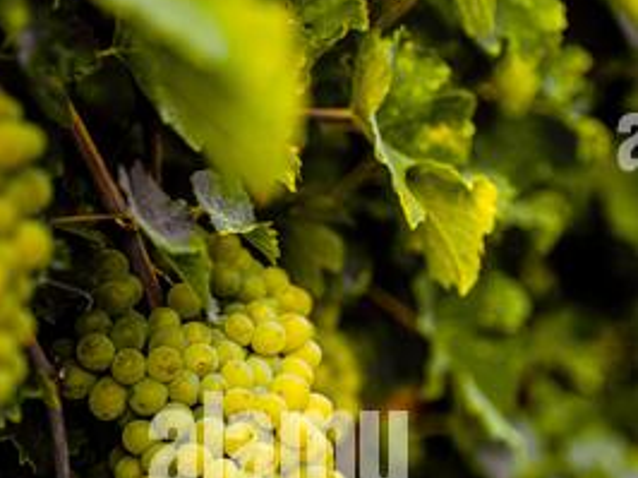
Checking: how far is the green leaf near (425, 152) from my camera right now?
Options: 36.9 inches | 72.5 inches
36.9 inches
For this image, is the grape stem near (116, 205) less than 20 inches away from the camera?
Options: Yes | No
No
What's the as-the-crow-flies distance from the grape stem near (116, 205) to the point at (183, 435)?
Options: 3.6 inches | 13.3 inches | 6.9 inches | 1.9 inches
3.6 inches
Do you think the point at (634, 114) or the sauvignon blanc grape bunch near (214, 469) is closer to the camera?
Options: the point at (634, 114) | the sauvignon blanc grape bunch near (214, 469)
the sauvignon blanc grape bunch near (214, 469)
